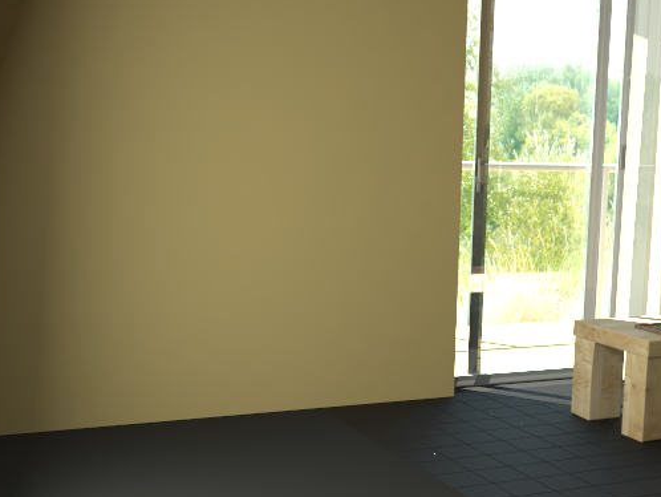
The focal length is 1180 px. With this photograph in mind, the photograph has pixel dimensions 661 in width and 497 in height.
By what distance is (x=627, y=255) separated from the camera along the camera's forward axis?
17.7 feet

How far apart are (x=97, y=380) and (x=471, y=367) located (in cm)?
174

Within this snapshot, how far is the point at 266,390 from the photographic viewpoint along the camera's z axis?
4.85m

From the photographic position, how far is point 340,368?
496 cm

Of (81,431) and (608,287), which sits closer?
(81,431)

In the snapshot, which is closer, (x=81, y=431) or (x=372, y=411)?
(x=81, y=431)

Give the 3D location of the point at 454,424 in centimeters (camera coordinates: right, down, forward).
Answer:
(50, 71, 469)

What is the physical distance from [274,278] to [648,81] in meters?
1.99

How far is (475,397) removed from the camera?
203 inches

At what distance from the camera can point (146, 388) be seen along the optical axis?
4.66 meters

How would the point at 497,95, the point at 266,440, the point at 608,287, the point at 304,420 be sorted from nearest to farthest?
the point at 266,440
the point at 304,420
the point at 497,95
the point at 608,287

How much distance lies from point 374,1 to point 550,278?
157 centimetres

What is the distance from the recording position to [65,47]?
442 centimetres

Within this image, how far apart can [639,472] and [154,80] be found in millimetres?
2298

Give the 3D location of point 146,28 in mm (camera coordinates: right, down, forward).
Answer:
(-675, -812, 4519)

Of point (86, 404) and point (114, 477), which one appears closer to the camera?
point (114, 477)

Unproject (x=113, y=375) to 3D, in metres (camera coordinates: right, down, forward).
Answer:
(-0.83, 0.49, 4.61)

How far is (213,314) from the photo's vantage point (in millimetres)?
4728

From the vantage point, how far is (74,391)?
4559 mm

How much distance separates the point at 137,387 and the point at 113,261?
0.50 metres

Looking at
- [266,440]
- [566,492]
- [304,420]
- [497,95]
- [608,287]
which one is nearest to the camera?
[566,492]

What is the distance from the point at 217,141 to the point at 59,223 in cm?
67

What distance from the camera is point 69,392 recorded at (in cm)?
455
